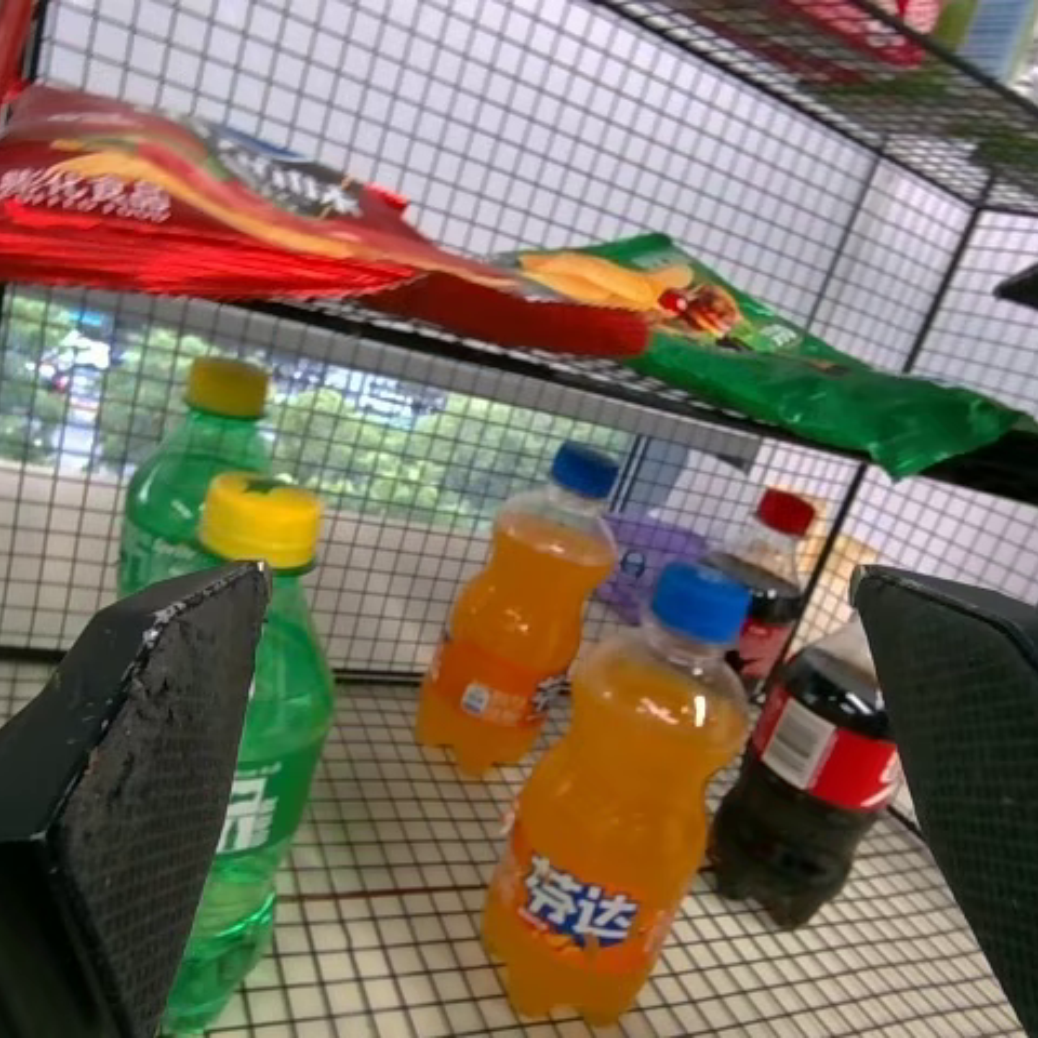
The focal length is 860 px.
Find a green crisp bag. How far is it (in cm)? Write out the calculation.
Position in the image: (861, 398)
Opposite edges: (546, 250), (955, 454)
Apparent size = √((955 - 546)² + (454 - 250)²) = 457 px
Physical size ≈ 15.2 cm
Depth = focal length · physical size / apparent size = 860 · 15.2 / 457 = 28.6 cm
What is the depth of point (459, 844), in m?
0.351
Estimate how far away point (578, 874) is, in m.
0.267
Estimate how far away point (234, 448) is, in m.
0.311
